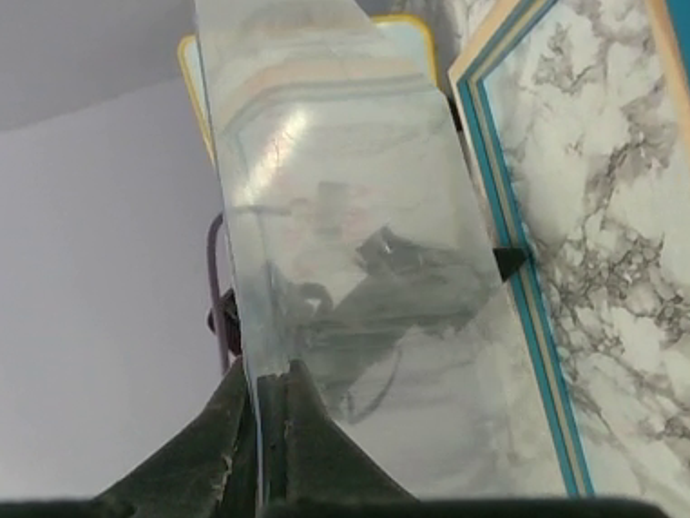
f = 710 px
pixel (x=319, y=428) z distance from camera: 9.9 centimeters.
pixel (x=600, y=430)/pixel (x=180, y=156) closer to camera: Pixel (x=600, y=430).
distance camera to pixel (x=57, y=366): 91.5 centimeters.
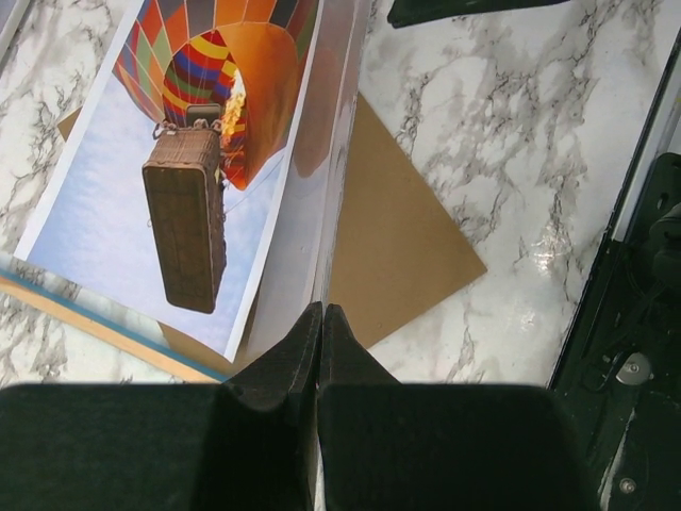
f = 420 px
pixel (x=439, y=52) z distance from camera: 42.0 centimeters.
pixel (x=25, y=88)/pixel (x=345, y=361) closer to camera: Pixel (x=345, y=361).
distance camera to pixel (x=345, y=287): 40.2 centimeters.
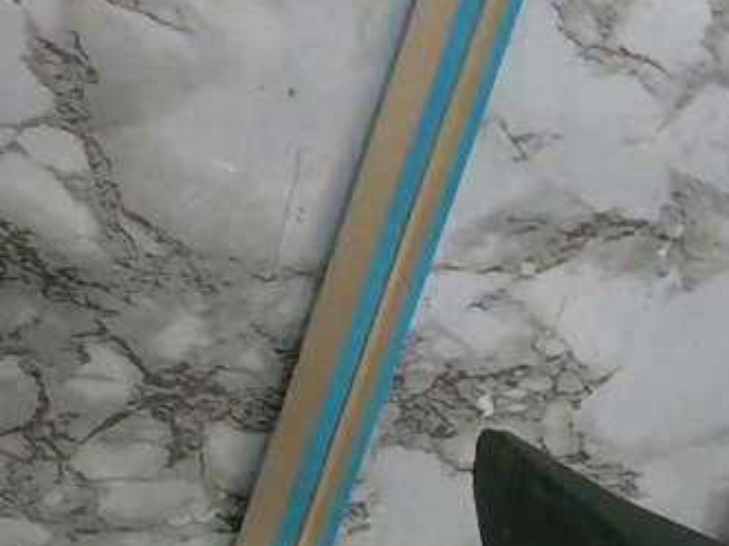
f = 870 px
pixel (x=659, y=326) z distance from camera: 32.9 centimeters.
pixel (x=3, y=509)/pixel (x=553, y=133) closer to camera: Pixel (x=3, y=509).
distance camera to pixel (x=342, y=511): 27.2 centimeters.
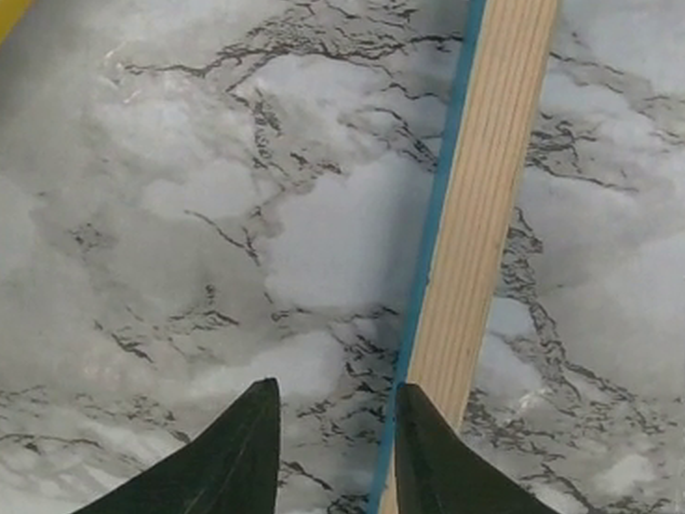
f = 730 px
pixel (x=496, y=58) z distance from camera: 15.8 centimeters.
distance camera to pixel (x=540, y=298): 18.8 centimeters.
